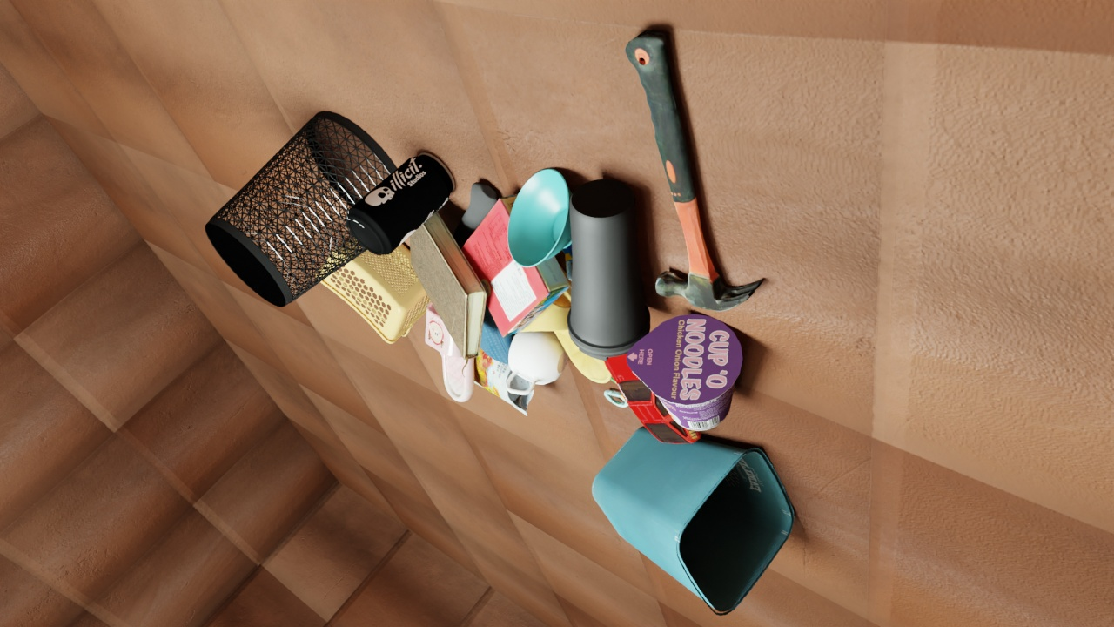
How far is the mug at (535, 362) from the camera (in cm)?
122.8
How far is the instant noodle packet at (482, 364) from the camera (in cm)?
141.3
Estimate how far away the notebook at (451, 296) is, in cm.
118.7
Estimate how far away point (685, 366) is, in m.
0.934
